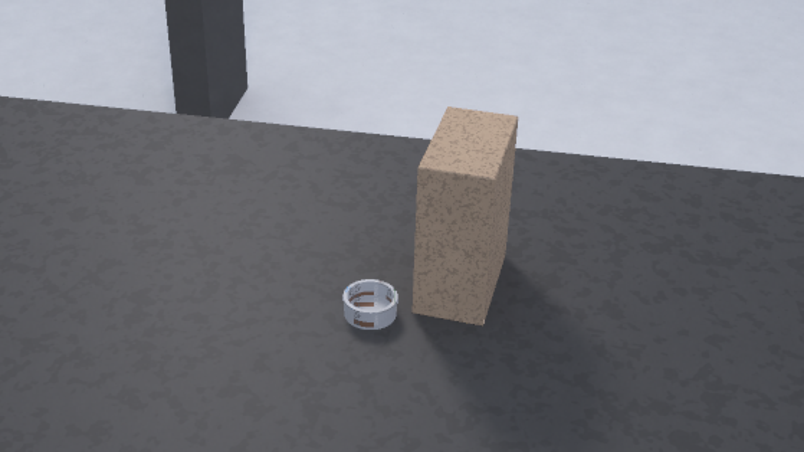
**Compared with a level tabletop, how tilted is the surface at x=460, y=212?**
90°

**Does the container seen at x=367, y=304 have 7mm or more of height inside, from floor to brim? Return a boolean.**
true

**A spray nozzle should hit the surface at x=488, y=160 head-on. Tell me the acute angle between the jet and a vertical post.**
0°

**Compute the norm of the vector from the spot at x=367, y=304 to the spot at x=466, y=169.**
126mm

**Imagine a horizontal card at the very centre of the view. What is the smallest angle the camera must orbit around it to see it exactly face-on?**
56°

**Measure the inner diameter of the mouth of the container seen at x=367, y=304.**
31mm

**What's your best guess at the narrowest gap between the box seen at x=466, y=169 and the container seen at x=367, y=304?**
10mm

